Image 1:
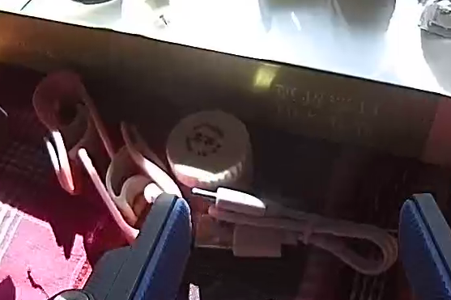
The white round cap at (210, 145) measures 2.6 centimeters across.
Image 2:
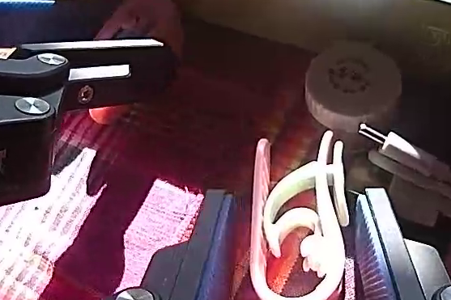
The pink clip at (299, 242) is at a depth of 11.5 centimeters.
